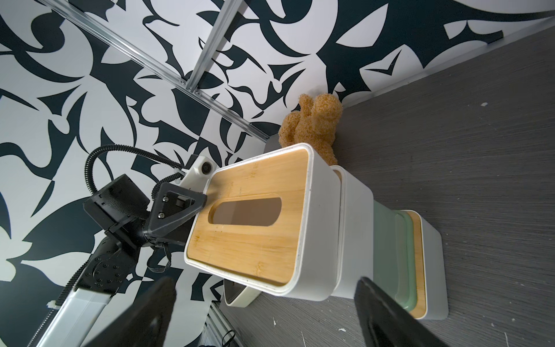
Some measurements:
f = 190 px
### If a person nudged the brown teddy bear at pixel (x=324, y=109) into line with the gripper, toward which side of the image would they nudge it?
Left

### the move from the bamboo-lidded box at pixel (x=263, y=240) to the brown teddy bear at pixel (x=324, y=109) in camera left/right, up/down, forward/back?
13.6 cm right, then 19.7 cm up, then 26.8 cm forward

